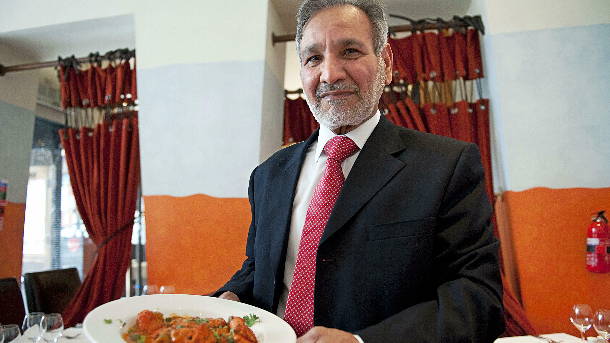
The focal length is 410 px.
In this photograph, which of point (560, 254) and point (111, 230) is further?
point (111, 230)

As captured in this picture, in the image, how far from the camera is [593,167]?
7.50 ft

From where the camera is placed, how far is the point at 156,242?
2.78m

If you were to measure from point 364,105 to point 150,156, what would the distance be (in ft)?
7.20

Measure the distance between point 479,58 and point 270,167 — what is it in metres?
2.14

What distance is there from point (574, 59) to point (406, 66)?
98 centimetres

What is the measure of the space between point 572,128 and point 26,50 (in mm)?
4221

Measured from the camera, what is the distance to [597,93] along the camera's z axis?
231cm

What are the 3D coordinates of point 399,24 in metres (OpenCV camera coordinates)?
(0.71, -1.10, 3.07)

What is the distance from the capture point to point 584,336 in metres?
2.19

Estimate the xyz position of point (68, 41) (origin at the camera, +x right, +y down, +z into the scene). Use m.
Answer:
(-1.97, -1.09, 3.38)

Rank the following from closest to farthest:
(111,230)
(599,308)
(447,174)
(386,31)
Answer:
(447,174) → (386,31) → (599,308) → (111,230)

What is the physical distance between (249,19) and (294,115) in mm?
876

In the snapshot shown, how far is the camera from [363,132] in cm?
105

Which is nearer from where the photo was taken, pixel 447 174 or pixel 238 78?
pixel 447 174

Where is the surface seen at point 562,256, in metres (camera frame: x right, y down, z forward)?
(1.42, 0.47, 2.29)

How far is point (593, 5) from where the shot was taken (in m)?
2.36

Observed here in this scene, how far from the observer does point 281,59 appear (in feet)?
10.3

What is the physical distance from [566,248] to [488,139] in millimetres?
805

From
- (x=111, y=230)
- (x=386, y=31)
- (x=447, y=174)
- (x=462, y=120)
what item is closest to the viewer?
(x=447, y=174)

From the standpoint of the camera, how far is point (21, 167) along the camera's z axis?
11.7 feet

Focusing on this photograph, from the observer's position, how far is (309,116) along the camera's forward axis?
3317mm

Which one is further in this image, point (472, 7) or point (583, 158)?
point (472, 7)
